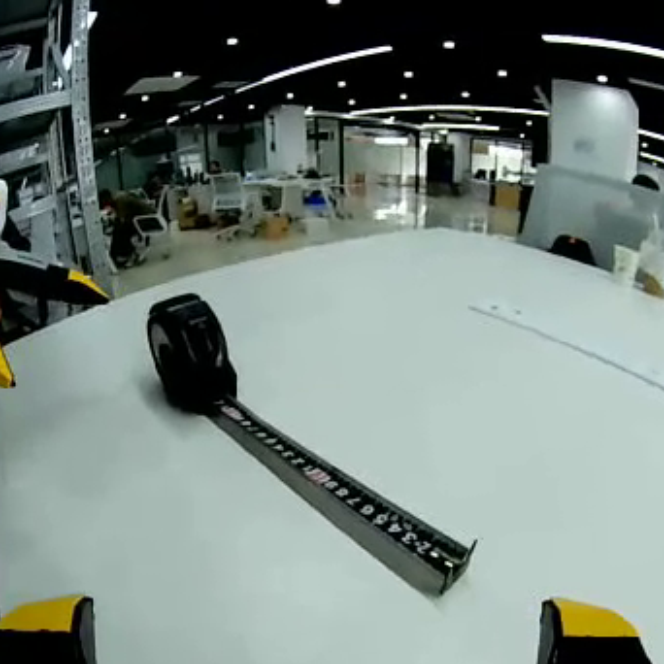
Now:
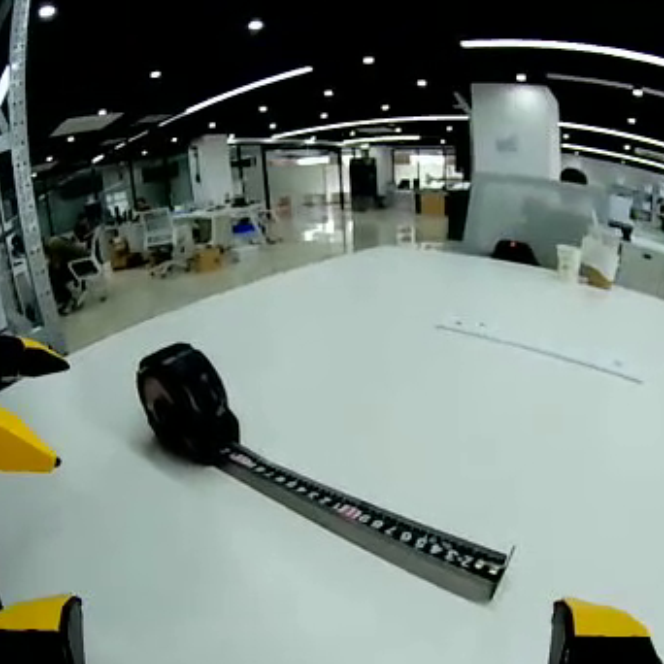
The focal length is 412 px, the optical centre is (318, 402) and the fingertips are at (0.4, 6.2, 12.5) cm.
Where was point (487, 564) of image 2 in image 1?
[445, 555]
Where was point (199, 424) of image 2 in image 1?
[195, 372]
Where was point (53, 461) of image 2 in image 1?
[9, 379]
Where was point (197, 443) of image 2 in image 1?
[192, 392]
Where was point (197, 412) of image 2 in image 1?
[193, 360]
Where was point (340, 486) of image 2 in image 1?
[322, 451]
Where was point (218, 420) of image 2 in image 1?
[215, 371]
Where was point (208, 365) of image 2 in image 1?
[210, 316]
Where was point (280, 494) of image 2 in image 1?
[259, 449]
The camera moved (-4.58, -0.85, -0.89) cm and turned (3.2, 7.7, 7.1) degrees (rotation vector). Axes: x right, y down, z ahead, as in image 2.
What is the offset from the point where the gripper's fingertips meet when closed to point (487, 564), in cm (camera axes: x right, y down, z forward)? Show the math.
In image 1: (445, 555)
Lens distortion: too large to triangulate
Depth by eye ≈ 19.9 cm
Right of the camera ≈ 9.2 cm
Down from the camera ≈ 8.8 cm
From the fingertips = (right, down, depth) − fingertips = (9.2, 8.8, 19.9) − (0.4, 6.2, 12.5) = (8.8, 2.6, 7.4) cm
Between the fingers? no
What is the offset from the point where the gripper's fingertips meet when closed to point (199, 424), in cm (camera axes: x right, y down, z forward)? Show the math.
In image 1: (195, 372)
Lens distortion: small
Without the rotation = (195, 372) rotated by (-3.2, -7.7, -7.1) degrees = (131, 414)
Disparity in x = 131 − 199 = -68 px
Pixels from centre = 131 − 318 = -187 px
Depth = (focal length × move right − pixels from centre × move ahead) / disparity = (412 × (-4.58) − (-187) × (-0.89)) / (-68) = (-1886.96 − 166.43) / (-68) = -2053.39 / (-68) = 30.2 cm
Right of the camera ≈ -9.1 cm
Down from the camera ≈ 1.6 cm
From the fingertips = (right, down, depth) − fingertips = (-9.1, 1.6, 30.2) − (0.4, 6.2, 12.5) = (-9.5, -4.6, 17.7) cm
Between the fingers? no
